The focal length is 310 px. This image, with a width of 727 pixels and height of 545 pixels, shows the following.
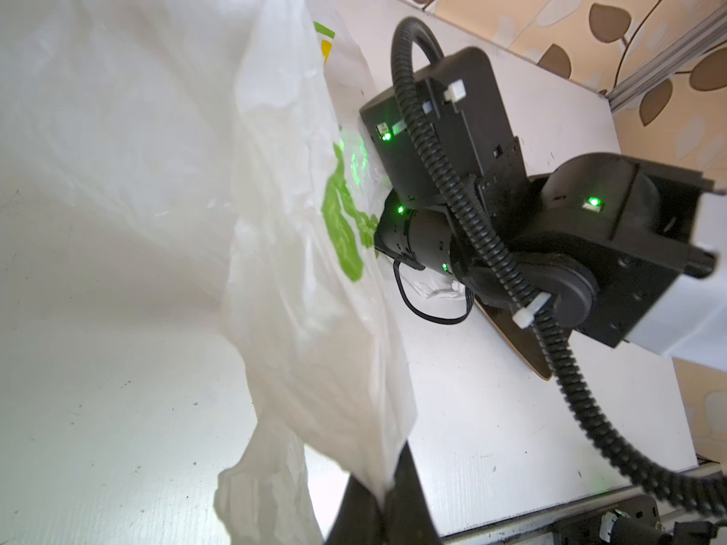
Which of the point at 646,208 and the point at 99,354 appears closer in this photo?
the point at 646,208

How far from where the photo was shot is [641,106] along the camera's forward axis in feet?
2.12

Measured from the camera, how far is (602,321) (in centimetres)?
12.8

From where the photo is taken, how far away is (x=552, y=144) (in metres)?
0.54

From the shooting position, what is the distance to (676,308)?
105 mm

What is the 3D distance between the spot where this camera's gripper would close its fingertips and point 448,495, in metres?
0.30

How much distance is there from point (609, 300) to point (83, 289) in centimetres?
36.8

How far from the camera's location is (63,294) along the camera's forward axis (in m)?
0.27

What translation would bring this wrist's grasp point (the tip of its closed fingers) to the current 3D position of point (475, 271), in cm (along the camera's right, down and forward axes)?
(5.2, -5.2, 6.1)

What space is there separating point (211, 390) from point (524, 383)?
1.211 ft

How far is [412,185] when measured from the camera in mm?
164

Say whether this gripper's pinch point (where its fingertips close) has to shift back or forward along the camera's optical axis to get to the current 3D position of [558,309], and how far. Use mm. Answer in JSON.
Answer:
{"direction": "forward", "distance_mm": 30}

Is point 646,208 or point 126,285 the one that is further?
point 126,285

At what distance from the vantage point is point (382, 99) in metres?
0.14

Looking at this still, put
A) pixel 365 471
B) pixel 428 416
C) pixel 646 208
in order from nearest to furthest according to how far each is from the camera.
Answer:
pixel 365 471
pixel 646 208
pixel 428 416

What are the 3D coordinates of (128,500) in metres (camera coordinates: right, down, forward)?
(-0.179, 0.164, 0.247)

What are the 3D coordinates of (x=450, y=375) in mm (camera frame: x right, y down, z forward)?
(105, 116, 358)

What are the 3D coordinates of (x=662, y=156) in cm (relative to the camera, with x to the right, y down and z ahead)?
(64.1, -23.4, 60.1)

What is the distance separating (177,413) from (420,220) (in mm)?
253

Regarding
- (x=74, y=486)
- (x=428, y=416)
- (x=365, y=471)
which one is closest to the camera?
(x=365, y=471)

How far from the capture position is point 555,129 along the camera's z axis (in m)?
0.56

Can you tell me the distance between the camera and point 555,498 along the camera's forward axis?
36.3cm

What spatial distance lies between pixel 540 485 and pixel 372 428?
16.30 inches

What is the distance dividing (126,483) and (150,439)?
30mm

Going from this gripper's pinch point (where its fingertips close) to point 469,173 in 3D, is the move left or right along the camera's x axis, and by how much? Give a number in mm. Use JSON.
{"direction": "right", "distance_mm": 46}

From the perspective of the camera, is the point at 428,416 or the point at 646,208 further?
the point at 428,416

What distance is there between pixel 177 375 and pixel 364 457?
0.26 meters
